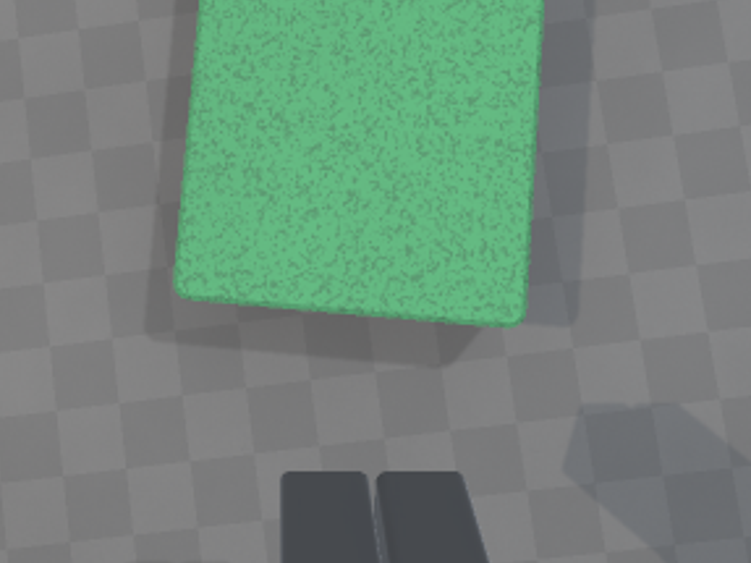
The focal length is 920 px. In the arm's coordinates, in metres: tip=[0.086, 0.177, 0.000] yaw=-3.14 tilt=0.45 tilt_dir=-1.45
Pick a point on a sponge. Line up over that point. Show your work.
Sponge: at (367, 56)
Spot straight below the gripper: (350, 405)
Offset right in the image ~ 0.003 m
Offset up in the image ~ 0.067 m
Image right, in the arm's axes = (cos(yaw), sin(yaw)) = (cos(-3.14), sin(-3.14)) = (-1.000, -0.002)
Image up, in the arm's axes = (-sin(yaw), cos(yaw)) = (0.002, -1.000)
Move = offset right * image right + offset up * image up = 0.003 * (-1.000, -0.002) + 0.067 * (0.002, -1.000) = (-0.003, -0.067) m
Goal = tip + move = (0.086, 0.177) + (-0.003, -0.067) = (0.083, 0.110) m
Length of the move = sqrt((-0.003)**2 + (-0.067)**2) = 0.067 m
Lined up already (within 0.02 m)? 0.067 >= 0.02, so no
